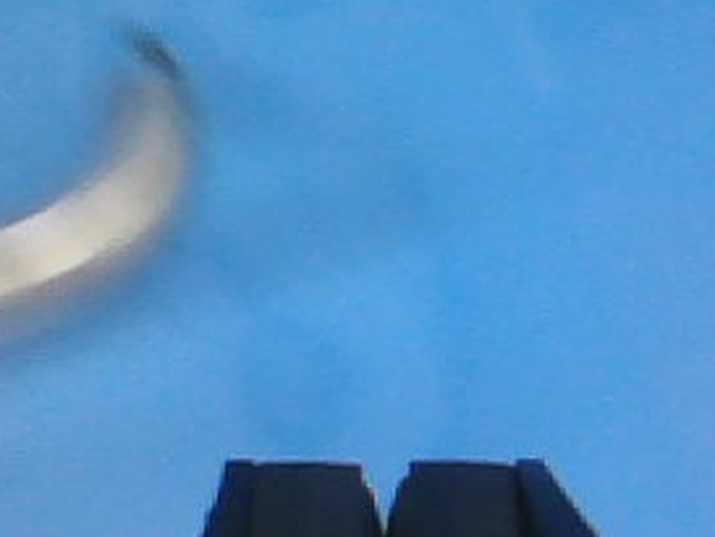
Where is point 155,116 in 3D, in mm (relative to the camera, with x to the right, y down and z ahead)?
(-38, -29, 245)

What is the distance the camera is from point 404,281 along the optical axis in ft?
1.027

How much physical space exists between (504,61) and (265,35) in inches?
2.04

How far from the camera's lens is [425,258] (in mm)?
309

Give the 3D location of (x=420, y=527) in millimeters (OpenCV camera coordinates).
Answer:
(5, 21, 106)

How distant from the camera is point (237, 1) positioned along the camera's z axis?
10.22 inches

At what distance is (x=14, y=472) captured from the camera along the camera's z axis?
333 millimetres

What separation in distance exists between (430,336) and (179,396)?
0.212ft

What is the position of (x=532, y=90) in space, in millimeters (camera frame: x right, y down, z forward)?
(39, -39, 282)

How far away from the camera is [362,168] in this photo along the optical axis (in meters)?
0.290

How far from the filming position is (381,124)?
283mm

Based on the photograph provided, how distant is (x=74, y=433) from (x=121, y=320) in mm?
39

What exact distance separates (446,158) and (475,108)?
14 millimetres

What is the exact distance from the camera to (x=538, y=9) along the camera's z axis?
269 millimetres

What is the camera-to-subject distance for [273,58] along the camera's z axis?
26.9cm

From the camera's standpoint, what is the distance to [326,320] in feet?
1.041
